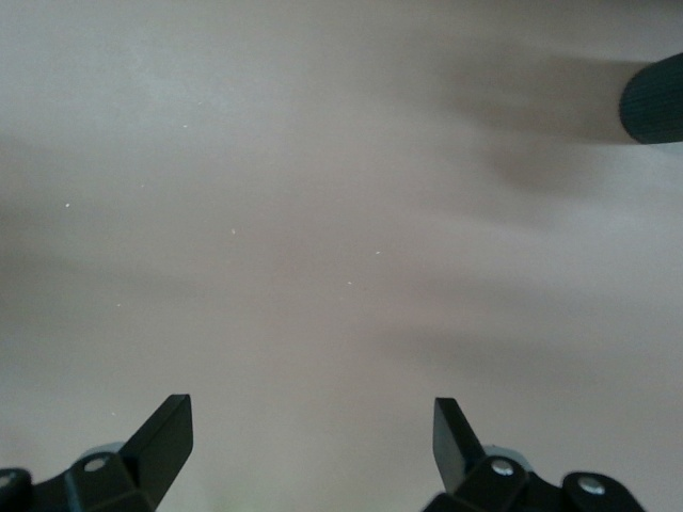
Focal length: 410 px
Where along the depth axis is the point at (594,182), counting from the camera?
51.8cm
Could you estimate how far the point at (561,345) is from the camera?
56.5cm
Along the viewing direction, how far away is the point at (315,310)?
56.0cm
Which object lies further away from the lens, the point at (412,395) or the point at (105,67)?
The point at (412,395)
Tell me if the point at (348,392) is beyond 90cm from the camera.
No
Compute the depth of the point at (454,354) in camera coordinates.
57.1cm
